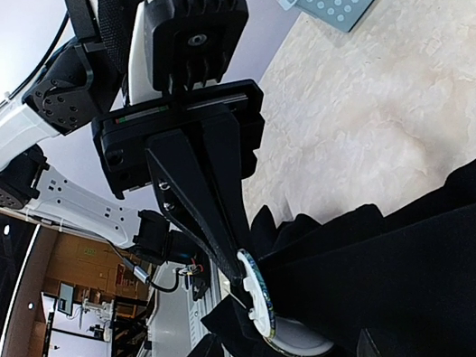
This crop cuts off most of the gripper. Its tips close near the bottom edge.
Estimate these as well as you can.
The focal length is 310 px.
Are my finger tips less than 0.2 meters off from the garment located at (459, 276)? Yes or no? Yes.
